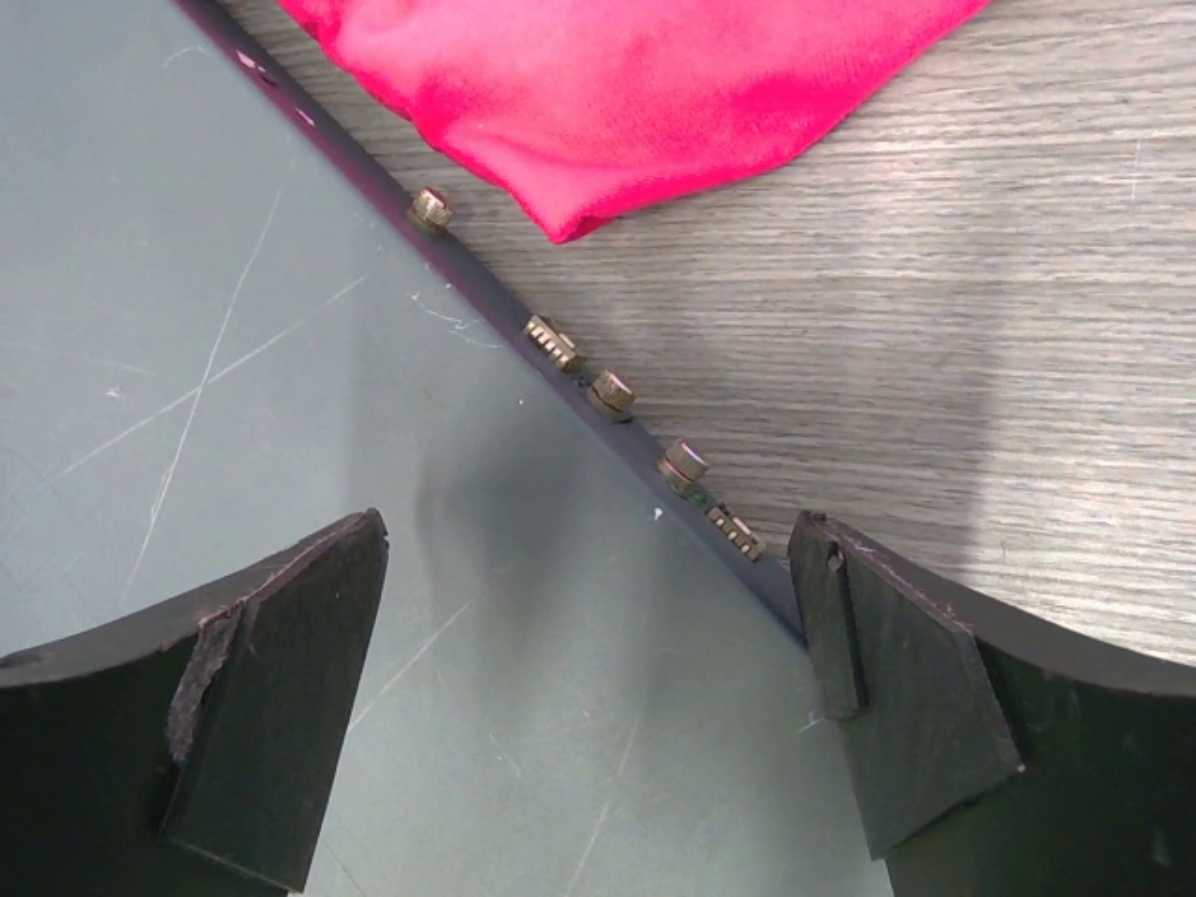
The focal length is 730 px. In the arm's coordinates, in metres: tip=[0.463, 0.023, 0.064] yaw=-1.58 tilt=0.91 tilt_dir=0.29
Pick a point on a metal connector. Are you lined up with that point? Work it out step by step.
Metal connector: at (554, 344)
Where the gripper would land if lowered vertically: (606, 529)
Gap right in the image ≈ -0.017 m
Gap up in the image ≈ 0.042 m
Image right, in the arm's axes = (cos(yaw), sin(yaw)) = (cos(-1.58), sin(-1.58)) = (-0.009, -1.000)
Image up, in the arm's axes = (-sin(yaw), cos(yaw)) = (1.000, -0.009)
Move = gap right * image right + gap up * image up = -0.017 * (-0.009, -1.000) + 0.042 * (1.000, -0.009) = (0.042, 0.017) m
Goal = tip + move = (0.463, 0.023) + (0.042, 0.017) = (0.505, 0.040) m
Length of the move = sqrt(0.042^2 + 0.017^2) = 0.045 m
Lined up (within 0.02 m)? 0.045 >= 0.02, so no
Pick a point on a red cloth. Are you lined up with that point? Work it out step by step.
Red cloth: at (604, 111)
Where the gripper would land if lowered vertically: (606, 529)
Gap right in the image ≈ -0.006 m
Gap up in the image ≈ 0.097 m
Image right, in the arm's axes = (cos(yaw), sin(yaw)) = (cos(-1.58), sin(-1.58)) = (-0.009, -1.000)
Image up, in the arm's axes = (-sin(yaw), cos(yaw)) = (1.000, -0.009)
Move = gap right * image right + gap up * image up = -0.006 * (-0.009, -1.000) + 0.097 * (1.000, -0.009) = (0.097, 0.005) m
Goal = tip + move = (0.463, 0.023) + (0.097, 0.005) = (0.560, 0.028) m
Length of the move = sqrt(0.097^2 + 0.005^2) = 0.097 m
Lined up (within 0.02 m)? 0.097 >= 0.02, so no
